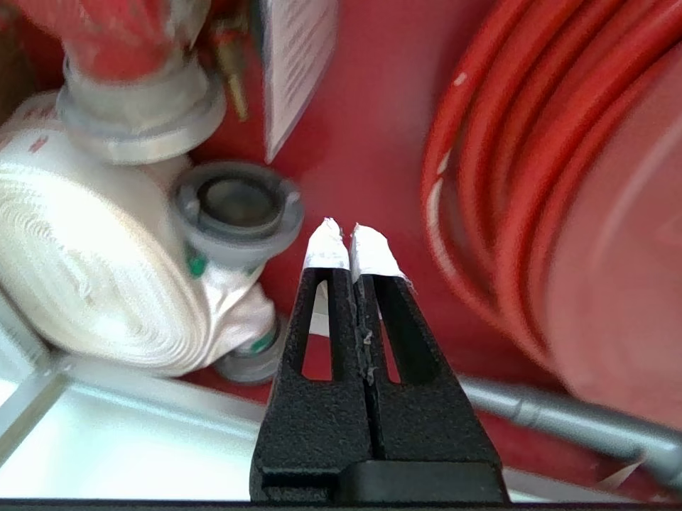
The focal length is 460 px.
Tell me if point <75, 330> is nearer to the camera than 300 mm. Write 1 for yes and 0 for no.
0
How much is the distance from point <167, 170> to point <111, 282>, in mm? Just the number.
107
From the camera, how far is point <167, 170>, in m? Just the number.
0.372
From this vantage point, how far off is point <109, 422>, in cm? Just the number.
46.3
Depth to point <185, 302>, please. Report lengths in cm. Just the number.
39.9
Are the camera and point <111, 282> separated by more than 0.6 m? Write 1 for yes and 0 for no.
0
